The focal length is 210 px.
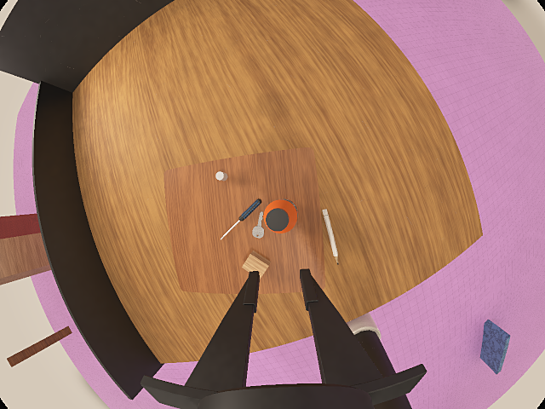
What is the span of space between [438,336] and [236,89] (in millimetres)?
1816

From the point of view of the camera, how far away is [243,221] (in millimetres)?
421

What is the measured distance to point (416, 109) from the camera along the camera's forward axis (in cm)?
35.9

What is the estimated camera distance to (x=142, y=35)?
448 mm

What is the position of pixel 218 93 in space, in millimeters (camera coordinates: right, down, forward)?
(-124, -254, 418)

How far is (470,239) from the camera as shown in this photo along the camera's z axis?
0.349 metres

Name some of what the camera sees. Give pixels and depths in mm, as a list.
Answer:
- screwdriver (246, 214): 408 mm
- cap (221, 175): 399 mm
- block (256, 263): 393 mm
- bottle (280, 216): 267 mm
- pencil (330, 234): 390 mm
- key (259, 227): 414 mm

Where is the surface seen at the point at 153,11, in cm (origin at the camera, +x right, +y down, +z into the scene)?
(-43.1, -70.0, 43.0)

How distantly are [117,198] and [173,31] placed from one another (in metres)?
0.535

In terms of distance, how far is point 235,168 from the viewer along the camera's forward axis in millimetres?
418

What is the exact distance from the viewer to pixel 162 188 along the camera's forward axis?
1.460ft

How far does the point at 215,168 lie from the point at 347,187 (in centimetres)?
27.2

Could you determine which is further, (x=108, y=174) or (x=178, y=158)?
(x=108, y=174)

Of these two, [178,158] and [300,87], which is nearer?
[300,87]

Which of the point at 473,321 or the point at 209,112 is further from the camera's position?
the point at 473,321

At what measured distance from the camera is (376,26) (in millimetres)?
356

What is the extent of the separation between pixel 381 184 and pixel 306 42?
37.2 centimetres

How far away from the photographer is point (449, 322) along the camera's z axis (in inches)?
36.07
